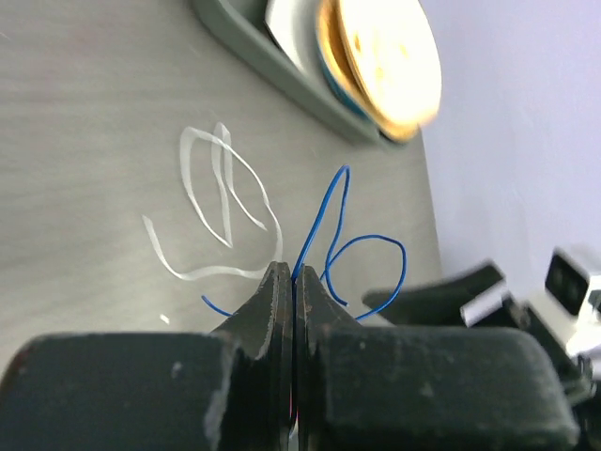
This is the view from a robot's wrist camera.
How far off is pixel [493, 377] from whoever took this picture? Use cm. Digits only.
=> 3.2
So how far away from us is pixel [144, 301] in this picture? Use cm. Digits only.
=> 32.2
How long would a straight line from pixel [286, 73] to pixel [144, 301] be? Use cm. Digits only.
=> 26.1
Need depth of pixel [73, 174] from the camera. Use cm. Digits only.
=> 28.9
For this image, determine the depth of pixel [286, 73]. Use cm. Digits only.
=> 37.9
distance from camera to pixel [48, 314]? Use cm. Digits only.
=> 27.4
